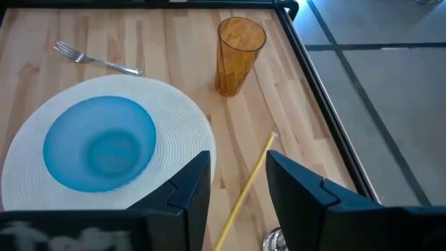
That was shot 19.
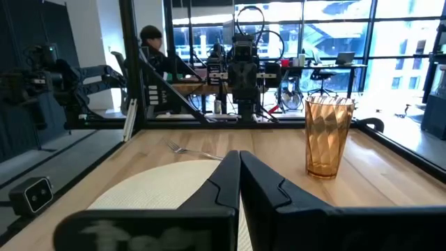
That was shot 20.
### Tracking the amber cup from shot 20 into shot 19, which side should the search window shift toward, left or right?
Left.

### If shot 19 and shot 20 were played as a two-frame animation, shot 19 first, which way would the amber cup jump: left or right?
Right.

